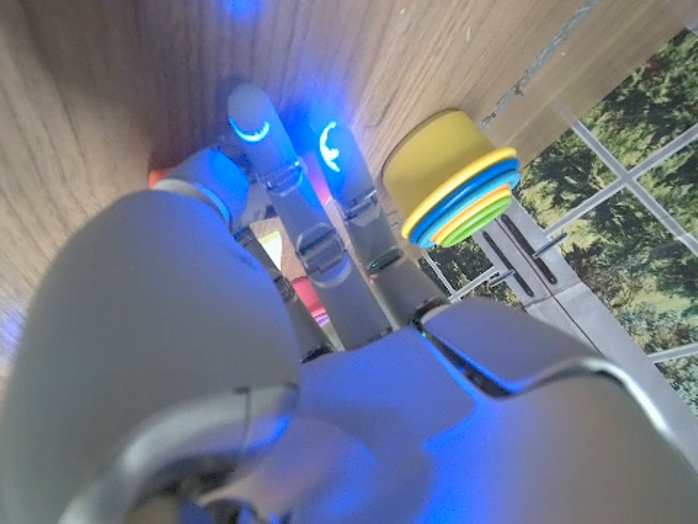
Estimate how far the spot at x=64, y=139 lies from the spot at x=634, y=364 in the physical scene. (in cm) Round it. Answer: 63 cm
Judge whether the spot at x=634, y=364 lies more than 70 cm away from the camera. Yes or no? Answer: no
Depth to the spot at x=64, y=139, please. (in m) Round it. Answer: 0.10 m
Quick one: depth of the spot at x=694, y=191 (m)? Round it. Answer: 0.41 m
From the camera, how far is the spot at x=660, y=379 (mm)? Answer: 469 mm
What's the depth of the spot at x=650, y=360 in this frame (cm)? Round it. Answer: 47 cm
